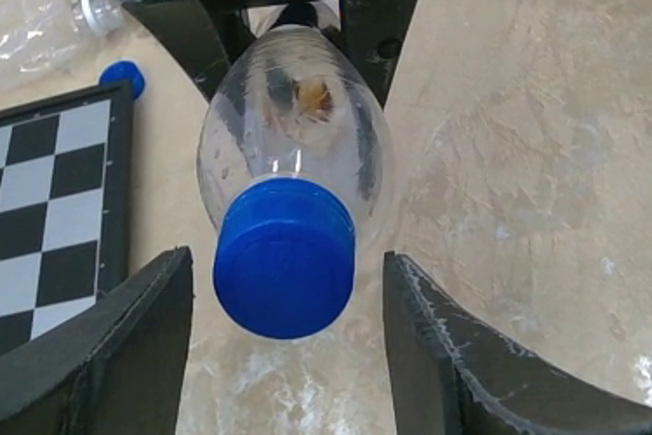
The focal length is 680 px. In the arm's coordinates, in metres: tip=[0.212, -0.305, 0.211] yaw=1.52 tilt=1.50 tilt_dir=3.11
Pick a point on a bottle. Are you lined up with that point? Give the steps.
Bottle: at (294, 164)
Where the gripper would land if lowered vertically: (284, 272)
Error right in the picture ≈ 0.003 m
Error up in the picture ≈ 0.026 m
Picture right, in the arm's axes = (cos(yaw), sin(yaw)) = (cos(1.52), sin(1.52)) = (0.051, 0.999)
Picture up, in the arm's axes = (-sin(yaw), cos(yaw)) = (-0.999, 0.051)
Move = error right × picture right + error up × picture up = 0.003 × (0.051, 0.999) + 0.026 × (-0.999, 0.051) = (-0.026, 0.004) m
Target = tip + move = (0.212, -0.305) + (-0.026, 0.004) = (0.186, -0.301) m
Length of the move = √((-0.026)² + 0.004²) = 0.026 m
Lined up (within 0.02 m)? 0.026 ≥ 0.02, so no
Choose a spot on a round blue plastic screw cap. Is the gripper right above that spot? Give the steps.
Round blue plastic screw cap: at (124, 68)
Where the gripper would land if lowered vertically: (284, 272)
Error right in the picture ≈ -0.175 m
Error up in the picture ≈ 0.268 m
Picture right, in the arm's axes = (cos(yaw), sin(yaw)) = (cos(1.52), sin(1.52)) = (0.051, 0.999)
Picture up, in the arm's axes = (-sin(yaw), cos(yaw)) = (-0.999, 0.051)
Move = error right × picture right + error up × picture up = -0.175 × (0.051, 0.999) + 0.268 × (-0.999, 0.051) = (-0.277, -0.161) m
Target = tip + move = (0.212, -0.305) + (-0.277, -0.161) = (-0.065, -0.466) m
Length of the move = √((-0.277)² + (-0.161)²) = 0.320 m
Lined up (within 0.02 m)? 0.320 ≥ 0.02, so no
